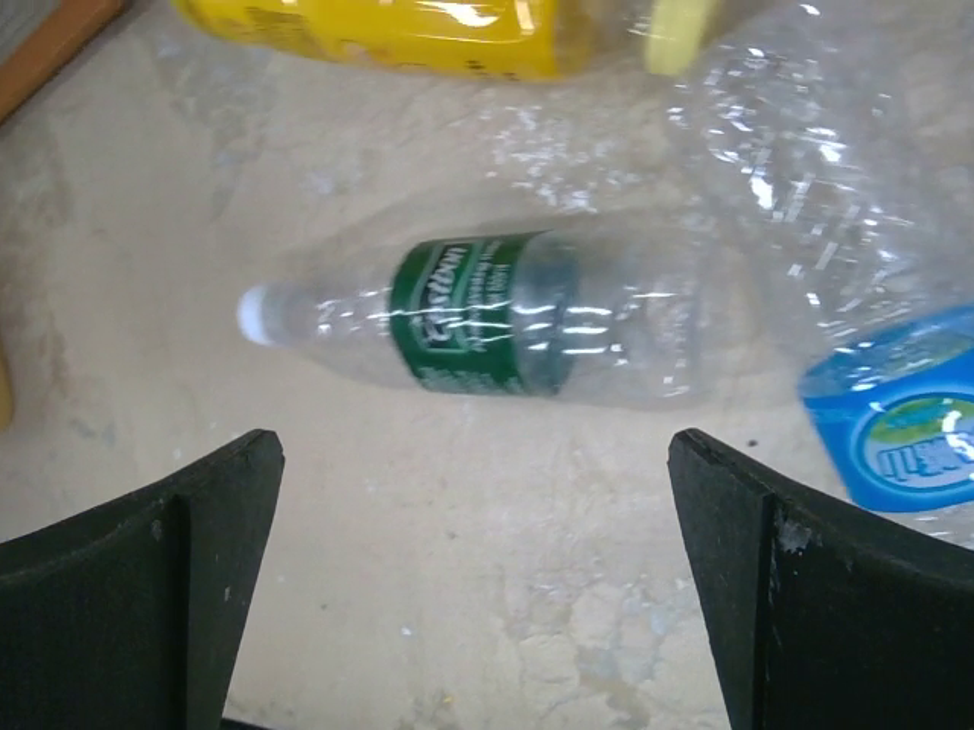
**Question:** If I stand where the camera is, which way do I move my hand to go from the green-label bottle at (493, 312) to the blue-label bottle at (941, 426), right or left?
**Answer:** right

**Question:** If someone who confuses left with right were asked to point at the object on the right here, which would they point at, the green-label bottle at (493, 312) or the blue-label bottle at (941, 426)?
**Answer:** the green-label bottle

